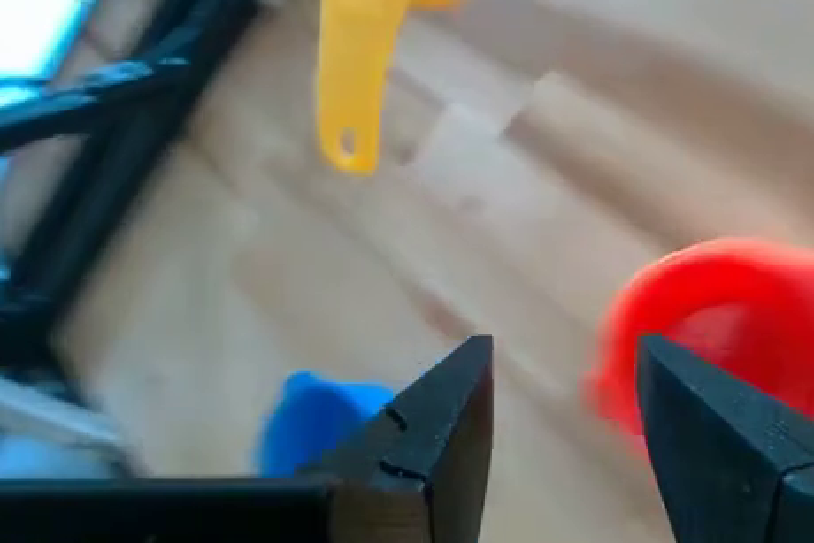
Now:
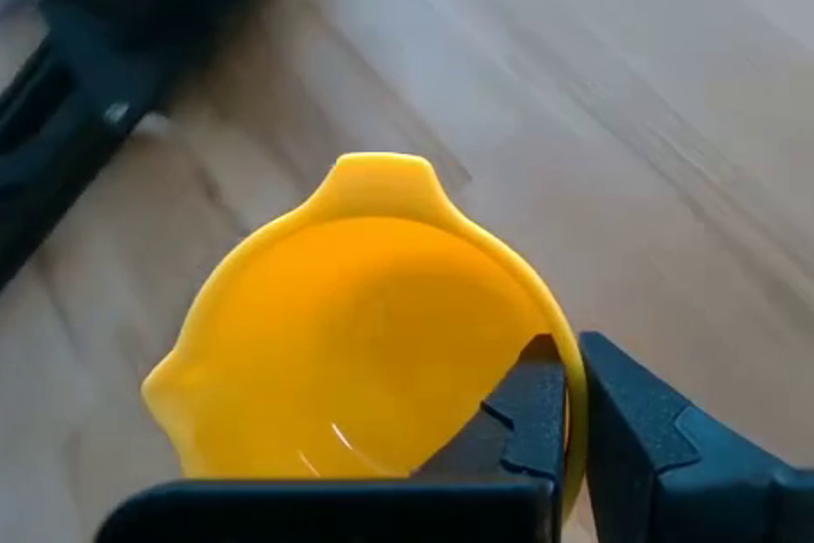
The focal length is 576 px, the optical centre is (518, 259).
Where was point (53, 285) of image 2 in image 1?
[204, 152]
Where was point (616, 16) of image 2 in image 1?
out of view
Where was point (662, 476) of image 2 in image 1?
on the gripper
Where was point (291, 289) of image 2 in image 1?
out of view
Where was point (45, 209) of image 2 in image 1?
[192, 89]
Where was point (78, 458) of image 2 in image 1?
[246, 271]
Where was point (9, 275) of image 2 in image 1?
[164, 156]
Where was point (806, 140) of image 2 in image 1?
out of view
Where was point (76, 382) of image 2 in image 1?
[235, 215]
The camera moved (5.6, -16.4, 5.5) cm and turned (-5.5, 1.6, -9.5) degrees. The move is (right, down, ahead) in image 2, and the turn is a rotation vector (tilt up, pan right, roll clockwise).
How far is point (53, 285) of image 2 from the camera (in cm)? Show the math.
In image 1: (204, 152)
Lens distortion: small
Without the rotation = (204, 152) rotated by (5.5, -1.6, 9.5) degrees = (202, 37)
Parallax in y = 37 − 285 = -248 px
Pixels from centre = 37 − 259 = -222 px
Depth = (focal length × move down − pixels from centre × move ahead) / parallax = (576 × (-16.4) − (-222) × 5.5) / (-248) = (-9446.4 − (-1221)) / (-248) = -8225.4 / (-248) = 33.2 cm
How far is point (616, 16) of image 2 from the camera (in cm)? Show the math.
In image 1: out of view, so can't triangulate
Depth by eye ≈ 23.0 cm
